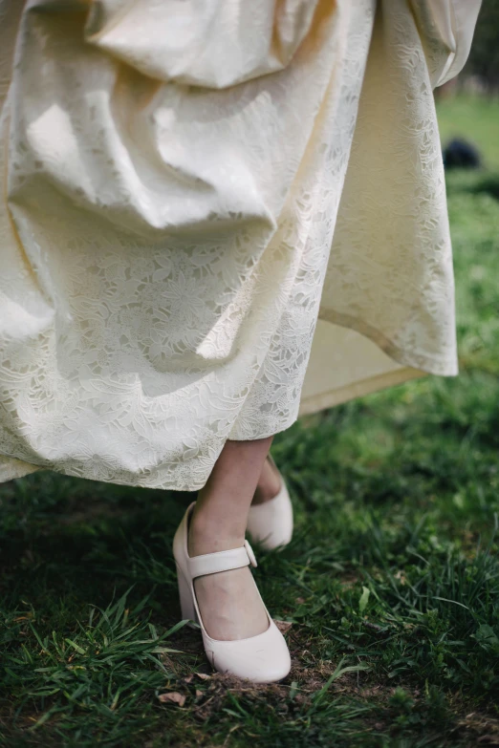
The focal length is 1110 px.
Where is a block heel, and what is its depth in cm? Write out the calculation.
Location: (185, 597)
Endpoints: (176, 563), (194, 622)
Size in the image = √((194 − 176)² + (622 − 563)²) = 62 px
Actual size ≈ 6.8 cm
Depth = focal length × actual size ÷ size in the image = 1110 × 6.8 ÷ 62 = 121.7 cm
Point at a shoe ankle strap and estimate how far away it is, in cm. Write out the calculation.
Location: (222, 561)
Endpoints: (189, 568), (253, 553)
Size in the image = √((253 − 189)² + (568 − 553)²) = 66 px
Actual size ≈ 7.1 cm
Depth = focal length × actual size ÷ size in the image = 1110 × 7.1 ÷ 66 = 119.4 cm
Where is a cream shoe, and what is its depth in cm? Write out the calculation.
Location: (238, 651)
Endpoints: (179, 526), (269, 681)
Size in the image = √((269 − 179)² + (681 − 526)²) = 179 px
Actual size ≈ 18.6 cm
Depth = focal length × actual size ÷ size in the image = 1110 × 18.6 ÷ 179 = 115.3 cm
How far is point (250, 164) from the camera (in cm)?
109.4
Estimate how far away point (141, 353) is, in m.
1.135
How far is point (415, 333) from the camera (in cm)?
132.1
